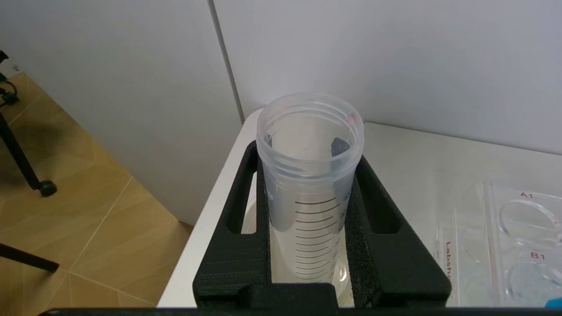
Find which of the surface at column 181, row 152 and the surface at column 523, row 60 lies farther from the camera.
1: the surface at column 181, row 152 2: the surface at column 523, row 60
1

Find which of the surface at column 74, row 75 and the surface at column 227, row 48 lies farther from the camera.
1: the surface at column 227, row 48 2: the surface at column 74, row 75
2

Find which of the surface at column 61, row 33 and the surface at column 459, row 221 lies farther from the camera.
1: the surface at column 459, row 221 2: the surface at column 61, row 33
2

